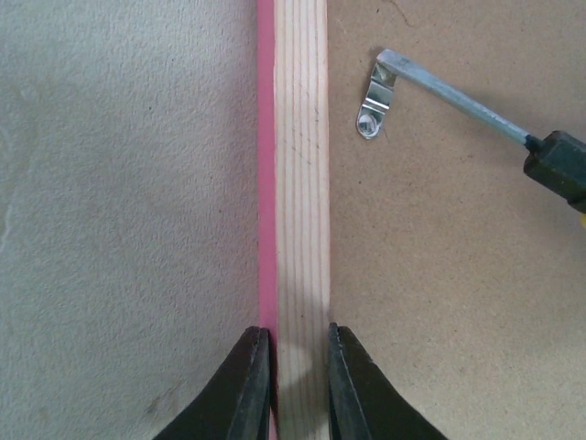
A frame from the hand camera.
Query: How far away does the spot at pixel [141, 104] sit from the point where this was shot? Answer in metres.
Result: 0.094
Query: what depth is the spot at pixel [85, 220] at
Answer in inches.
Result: 3.5
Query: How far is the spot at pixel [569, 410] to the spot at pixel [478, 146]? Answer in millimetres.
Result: 100
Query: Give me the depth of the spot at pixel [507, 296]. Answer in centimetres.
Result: 11.8
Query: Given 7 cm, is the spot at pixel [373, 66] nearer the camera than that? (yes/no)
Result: no
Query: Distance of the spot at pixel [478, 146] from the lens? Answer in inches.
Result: 4.5
